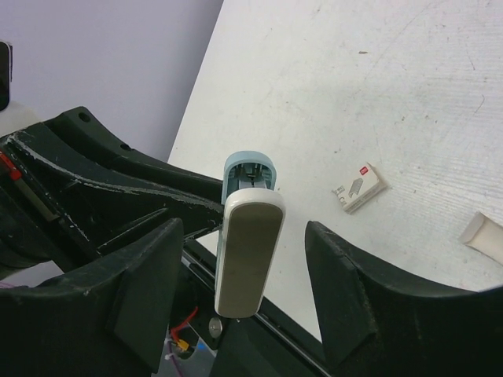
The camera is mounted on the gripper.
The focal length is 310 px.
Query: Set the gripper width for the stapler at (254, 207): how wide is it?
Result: My estimate is 1.2 inches.
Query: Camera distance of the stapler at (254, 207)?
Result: Somewhere near 5.5 inches.
